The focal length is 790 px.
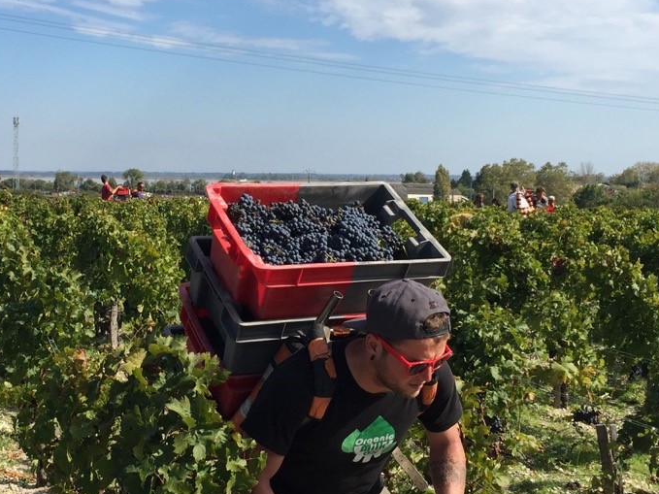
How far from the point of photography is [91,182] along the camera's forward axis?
73.9 m

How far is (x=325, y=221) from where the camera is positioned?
3.35 metres

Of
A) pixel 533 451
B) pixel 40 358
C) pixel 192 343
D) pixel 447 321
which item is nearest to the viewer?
pixel 447 321

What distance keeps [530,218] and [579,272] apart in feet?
20.5

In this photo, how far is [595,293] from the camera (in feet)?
35.4

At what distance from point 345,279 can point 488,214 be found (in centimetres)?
1348

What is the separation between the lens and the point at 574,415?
8.44m

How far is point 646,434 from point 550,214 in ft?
49.5

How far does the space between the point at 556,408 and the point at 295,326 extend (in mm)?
7665

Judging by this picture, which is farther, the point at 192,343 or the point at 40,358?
the point at 40,358

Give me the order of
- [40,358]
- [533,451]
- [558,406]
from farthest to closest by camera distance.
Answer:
[558,406], [533,451], [40,358]

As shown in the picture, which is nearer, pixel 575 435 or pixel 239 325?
pixel 239 325

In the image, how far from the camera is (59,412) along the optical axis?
366 centimetres

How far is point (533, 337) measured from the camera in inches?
331

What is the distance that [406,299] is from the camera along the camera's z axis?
2.57 metres

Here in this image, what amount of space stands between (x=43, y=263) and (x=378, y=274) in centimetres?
639

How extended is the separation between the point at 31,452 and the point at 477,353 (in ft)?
12.6

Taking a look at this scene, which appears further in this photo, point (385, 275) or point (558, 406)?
point (558, 406)

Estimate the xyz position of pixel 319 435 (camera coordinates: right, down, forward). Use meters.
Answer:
(-0.04, 0.67, 2.79)

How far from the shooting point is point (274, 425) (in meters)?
2.63

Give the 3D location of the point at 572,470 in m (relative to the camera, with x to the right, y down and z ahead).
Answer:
(2.32, 2.16, 7.84)

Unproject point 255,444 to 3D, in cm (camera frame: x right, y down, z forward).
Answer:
(-28, 76, 298)

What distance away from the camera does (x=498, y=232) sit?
36.2ft
